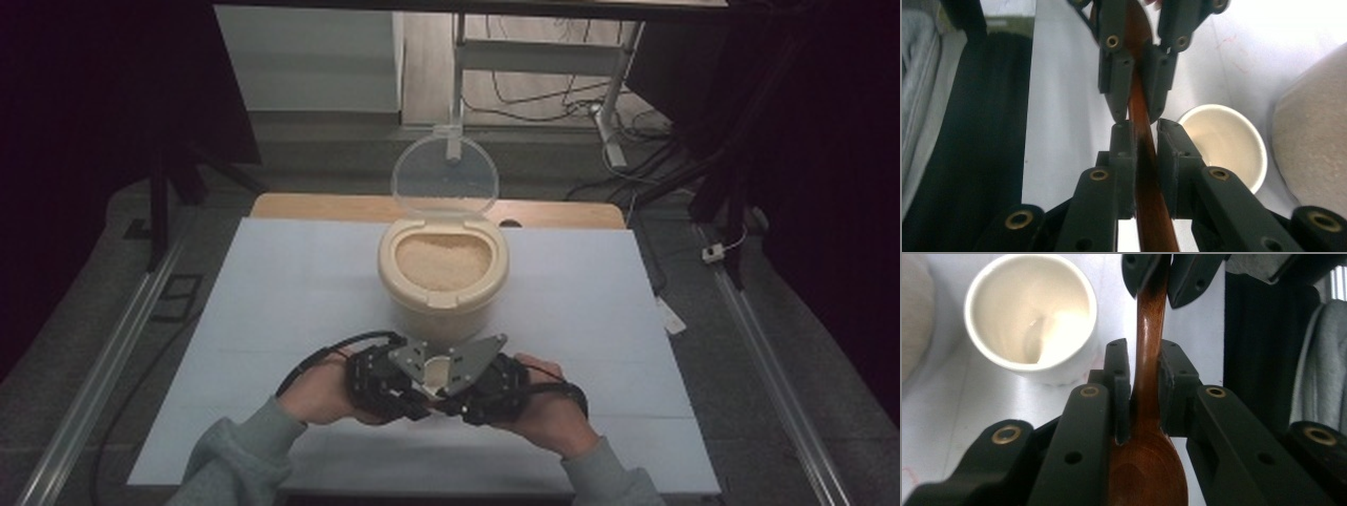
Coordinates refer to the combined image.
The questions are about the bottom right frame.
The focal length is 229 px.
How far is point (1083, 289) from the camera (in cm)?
12.0
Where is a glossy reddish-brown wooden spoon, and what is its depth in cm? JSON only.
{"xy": [1146, 359], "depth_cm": 9.7}
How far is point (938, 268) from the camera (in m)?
0.179
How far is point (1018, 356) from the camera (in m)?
0.155
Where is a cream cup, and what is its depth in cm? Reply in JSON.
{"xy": [1031, 317], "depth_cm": 16.8}
